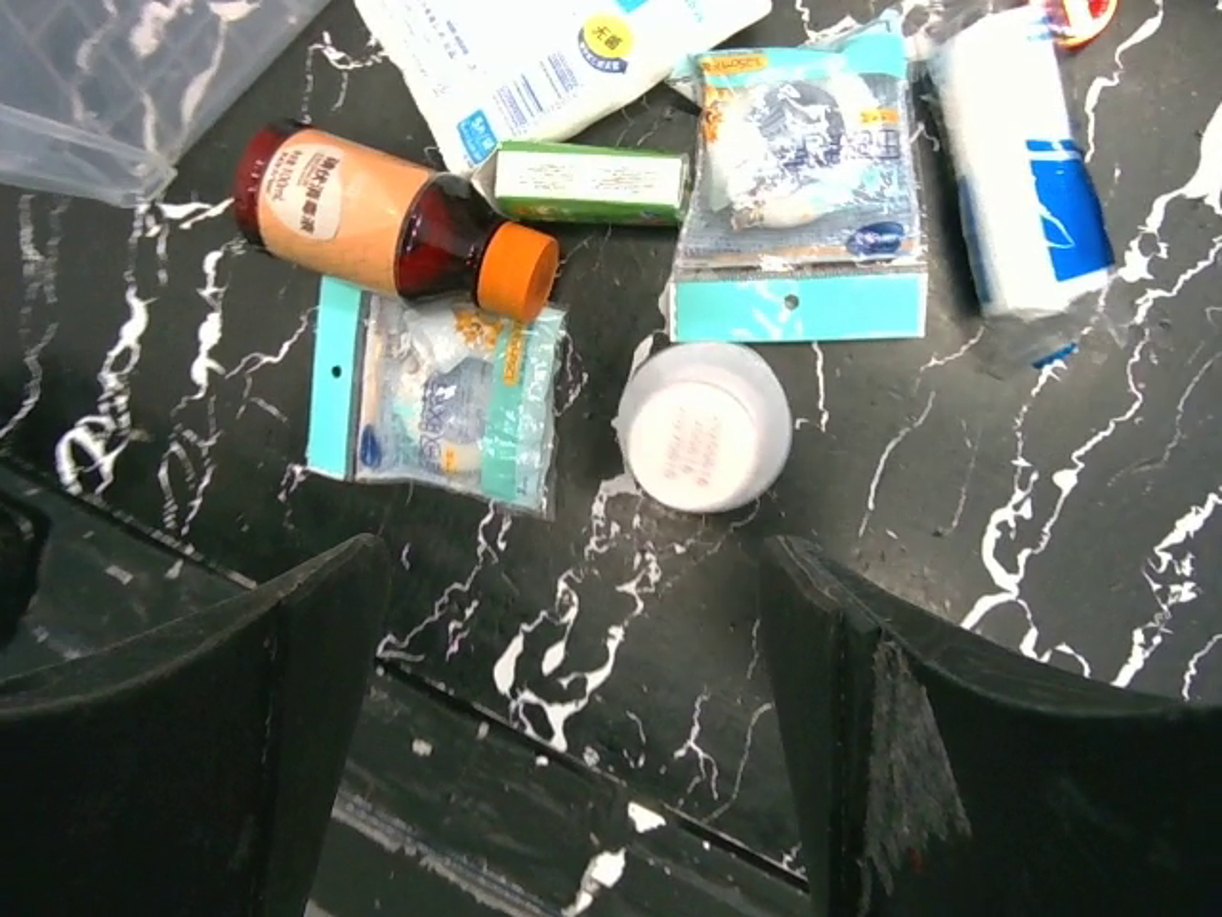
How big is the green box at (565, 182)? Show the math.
True span ≈ 5.8 cm
Endpoints: (494, 178), (687, 190)
Span in pixels = sqrt((687 - 494)^2 + (190 - 178)^2) = 193 px
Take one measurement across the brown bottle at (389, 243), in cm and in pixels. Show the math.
True span ≈ 4.0 cm
Endpoints: (374, 290), (415, 165)
Span in pixels = sqrt((415 - 374)^2 + (290 - 165)^2) = 132 px
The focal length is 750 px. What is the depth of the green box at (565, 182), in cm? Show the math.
Depth = focal length * true span / span in pixels = 750 * 5.8 / 193 = 22.5 cm
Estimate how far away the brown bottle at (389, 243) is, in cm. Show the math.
Depth = focal length * true span / span in pixels = 750 * 4.0 / 132 = 22.7 cm
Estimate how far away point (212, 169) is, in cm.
27.8
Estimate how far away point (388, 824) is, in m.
0.313
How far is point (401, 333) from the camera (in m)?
0.263
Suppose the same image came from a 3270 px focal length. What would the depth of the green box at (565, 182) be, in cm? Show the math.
Depth = focal length * true span / span in pixels = 3270 * 5.8 / 193 = 98.3 cm
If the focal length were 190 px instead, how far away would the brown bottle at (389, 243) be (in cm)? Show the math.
Depth = focal length * true span / span in pixels = 190 * 4.0 / 132 = 5.8 cm
